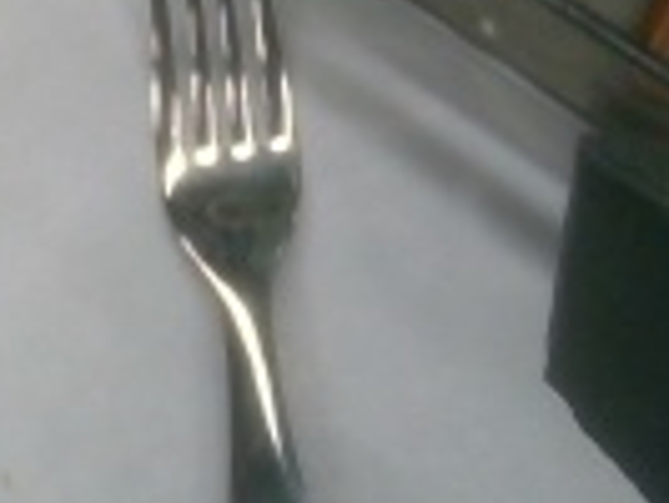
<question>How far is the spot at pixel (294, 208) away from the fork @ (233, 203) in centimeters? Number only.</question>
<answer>1.0</answer>
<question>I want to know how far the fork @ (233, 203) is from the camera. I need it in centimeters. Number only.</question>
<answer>19.0</answer>
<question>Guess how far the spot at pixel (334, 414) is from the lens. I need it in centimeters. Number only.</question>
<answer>18.7</answer>
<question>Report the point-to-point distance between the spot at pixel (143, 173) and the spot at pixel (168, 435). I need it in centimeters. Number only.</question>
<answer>4.5</answer>
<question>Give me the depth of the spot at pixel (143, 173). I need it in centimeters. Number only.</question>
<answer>19.2</answer>
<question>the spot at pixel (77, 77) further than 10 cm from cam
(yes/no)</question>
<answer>yes</answer>
